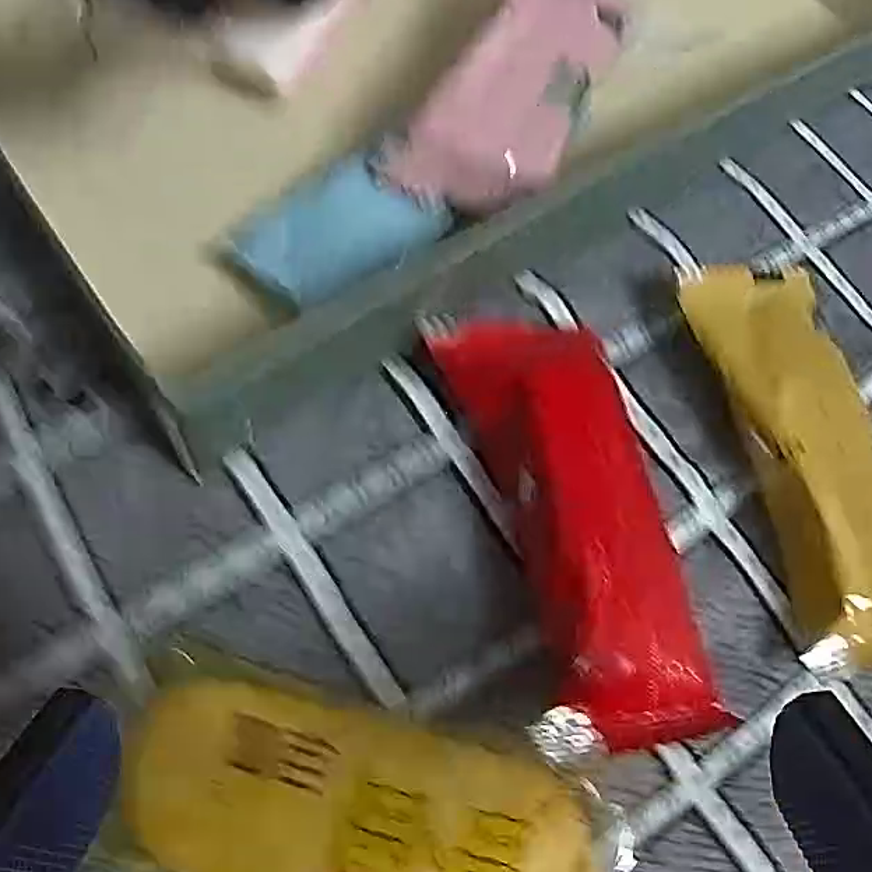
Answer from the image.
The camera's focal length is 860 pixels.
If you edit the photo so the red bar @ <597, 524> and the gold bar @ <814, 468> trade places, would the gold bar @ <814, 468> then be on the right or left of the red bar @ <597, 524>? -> left
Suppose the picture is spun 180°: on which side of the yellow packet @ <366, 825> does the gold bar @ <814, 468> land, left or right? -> left
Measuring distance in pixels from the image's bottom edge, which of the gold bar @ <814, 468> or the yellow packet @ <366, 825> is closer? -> the yellow packet
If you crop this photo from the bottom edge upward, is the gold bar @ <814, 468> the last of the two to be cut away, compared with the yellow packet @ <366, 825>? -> yes
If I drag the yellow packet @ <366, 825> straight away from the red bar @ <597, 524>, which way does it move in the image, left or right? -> left
